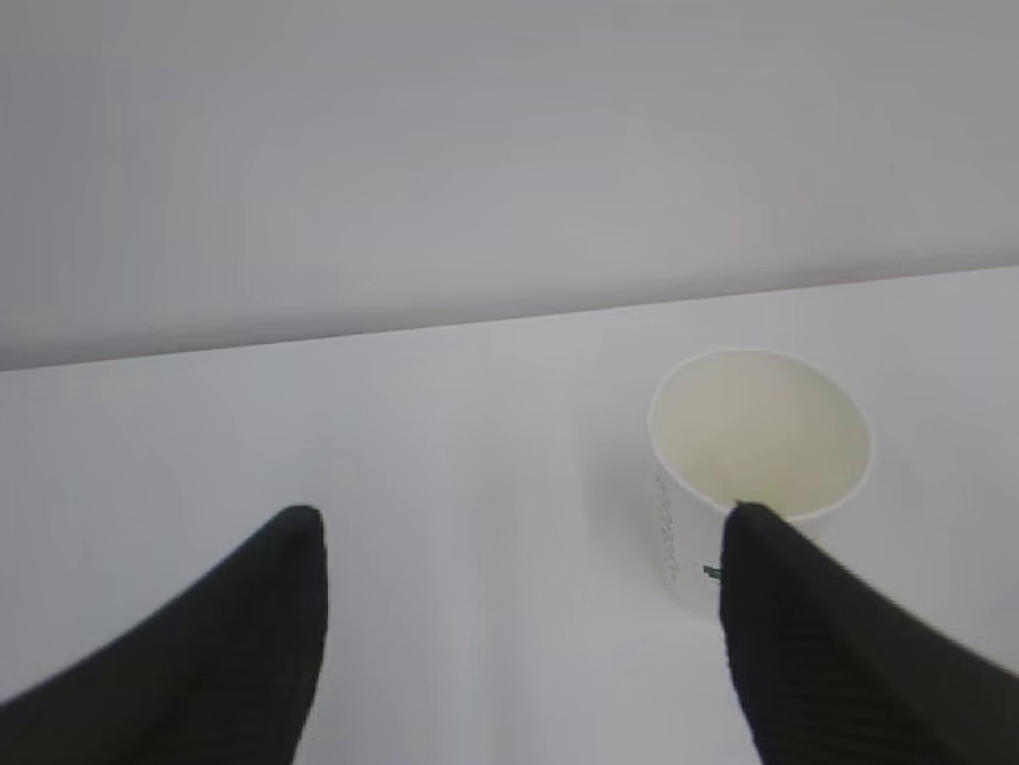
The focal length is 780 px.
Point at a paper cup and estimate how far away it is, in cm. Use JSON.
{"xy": [749, 426], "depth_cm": 37.1}
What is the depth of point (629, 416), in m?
0.474
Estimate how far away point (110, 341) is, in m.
0.563
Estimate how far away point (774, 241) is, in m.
0.541
